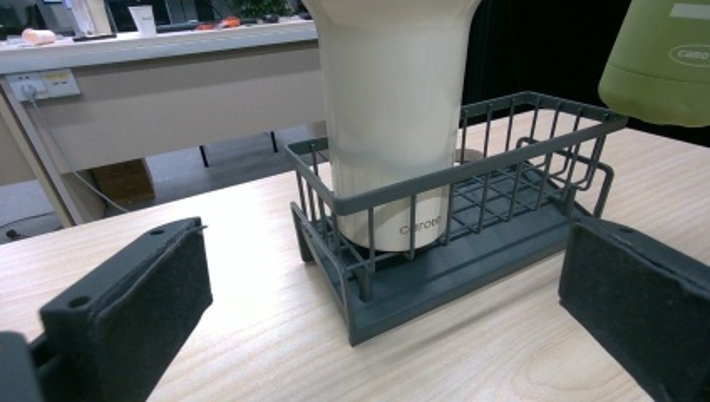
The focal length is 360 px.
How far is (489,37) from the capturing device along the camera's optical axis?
1479 mm

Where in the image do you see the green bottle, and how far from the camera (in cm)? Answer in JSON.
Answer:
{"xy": [670, 57], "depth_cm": 19.7}

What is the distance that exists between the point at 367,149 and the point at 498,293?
149 mm

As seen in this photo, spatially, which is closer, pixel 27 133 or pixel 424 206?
pixel 424 206

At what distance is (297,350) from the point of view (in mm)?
228

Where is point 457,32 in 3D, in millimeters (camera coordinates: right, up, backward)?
(49, 80, -172)

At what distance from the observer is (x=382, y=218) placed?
0.21 metres

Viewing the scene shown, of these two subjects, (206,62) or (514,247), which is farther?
(206,62)

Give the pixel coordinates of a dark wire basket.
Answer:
(469, 277)

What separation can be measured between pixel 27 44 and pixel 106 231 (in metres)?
1.32

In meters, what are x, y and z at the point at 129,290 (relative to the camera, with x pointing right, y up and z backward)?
(-0.039, -0.016, -0.063)

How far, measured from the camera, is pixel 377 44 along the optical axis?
167 millimetres

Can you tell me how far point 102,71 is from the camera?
4.060 ft

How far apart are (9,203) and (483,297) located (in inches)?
100.87

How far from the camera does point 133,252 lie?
0.238ft

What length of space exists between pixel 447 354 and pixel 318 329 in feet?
0.28

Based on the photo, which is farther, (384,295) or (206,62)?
(206,62)

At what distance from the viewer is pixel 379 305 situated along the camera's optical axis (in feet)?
0.77

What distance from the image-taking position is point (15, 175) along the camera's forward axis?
127.3 centimetres
